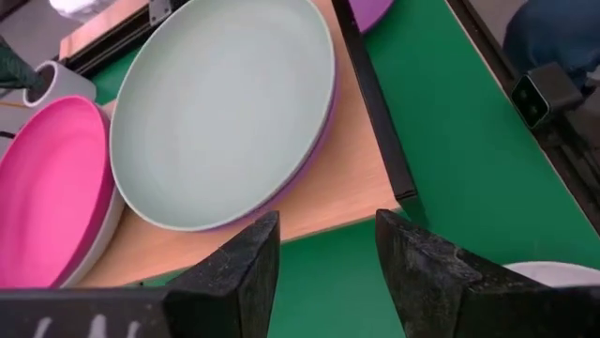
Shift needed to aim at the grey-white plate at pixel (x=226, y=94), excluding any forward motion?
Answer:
left: 76 mm / up: 29 mm
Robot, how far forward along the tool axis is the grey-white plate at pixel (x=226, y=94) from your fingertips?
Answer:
about 172 mm
